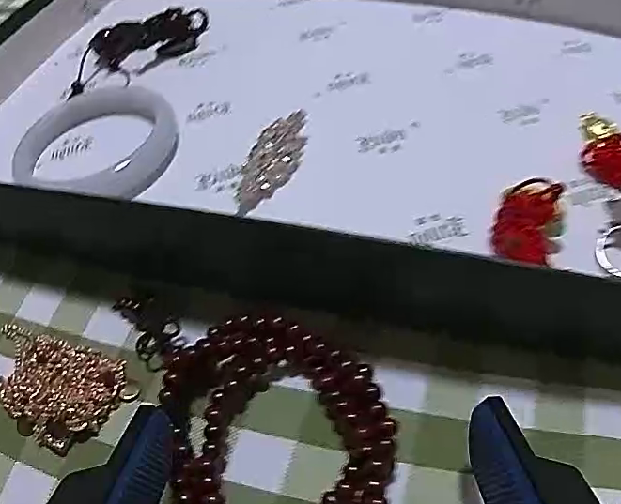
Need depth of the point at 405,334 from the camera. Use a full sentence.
The camera is separated from the point at 405,334 by 154 millimeters.

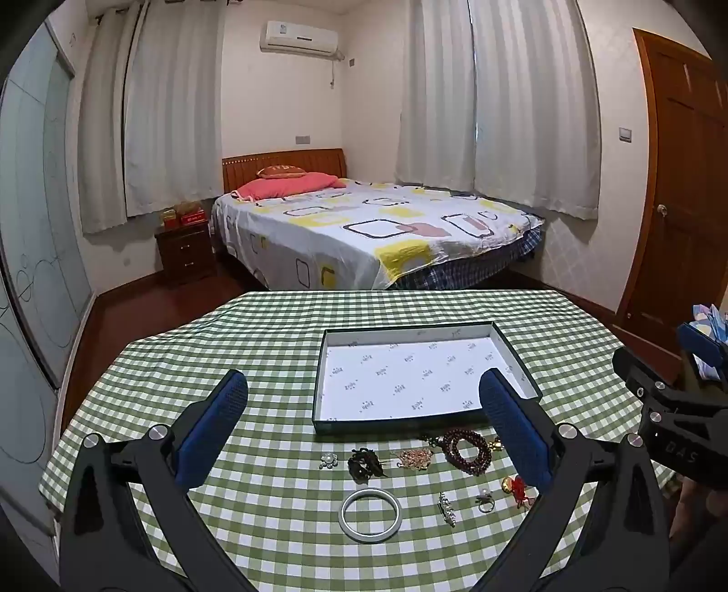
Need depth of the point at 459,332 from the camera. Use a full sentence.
The camera is separated from the point at 459,332 by 514 millimeters.

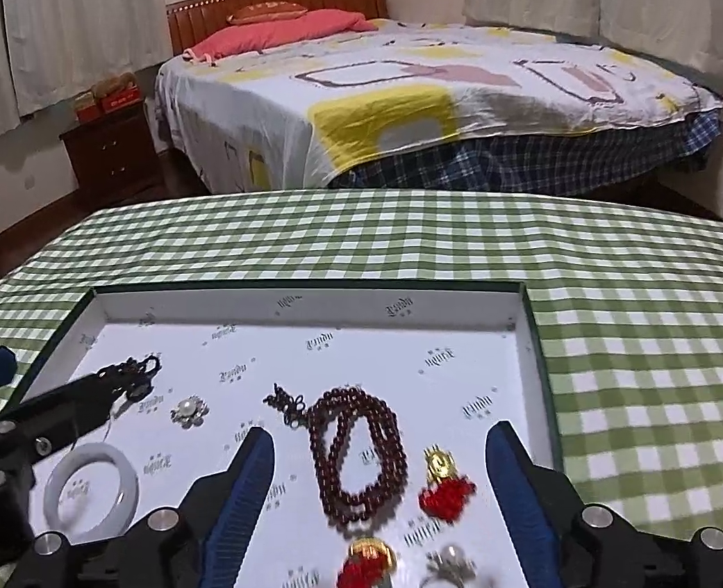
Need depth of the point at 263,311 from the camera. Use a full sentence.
The camera is separated from the point at 263,311 by 286 millimeters.

